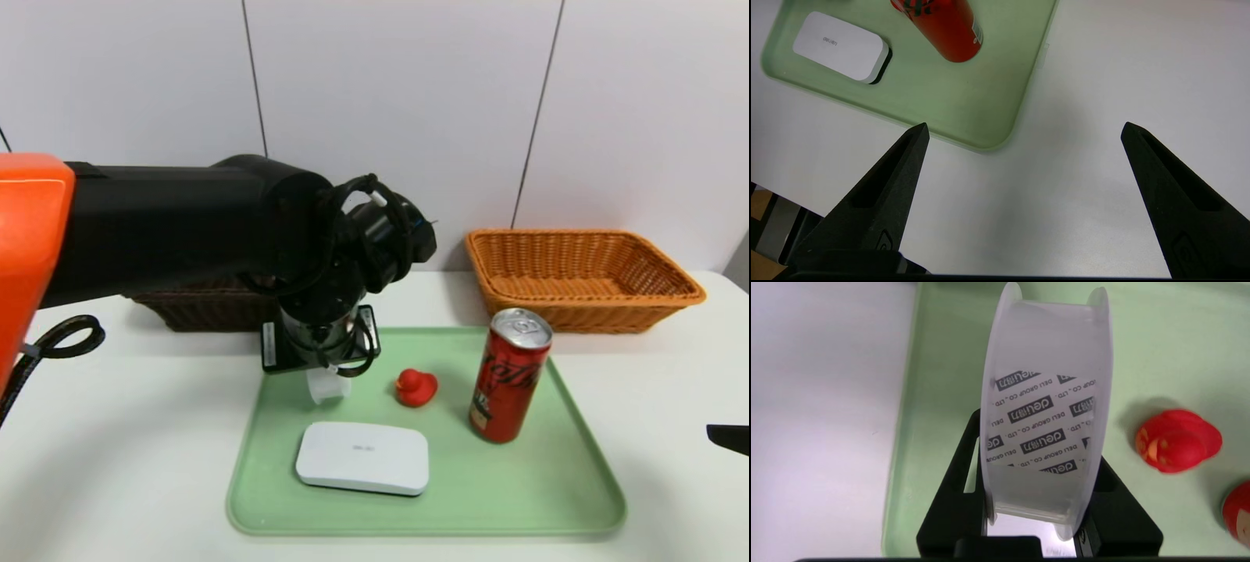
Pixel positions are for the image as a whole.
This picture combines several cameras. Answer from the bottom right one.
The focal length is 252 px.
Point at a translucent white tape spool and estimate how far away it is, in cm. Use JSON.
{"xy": [1042, 417], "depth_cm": 11.1}
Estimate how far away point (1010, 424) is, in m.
0.114
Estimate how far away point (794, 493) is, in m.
0.203
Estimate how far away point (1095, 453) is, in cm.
10.8
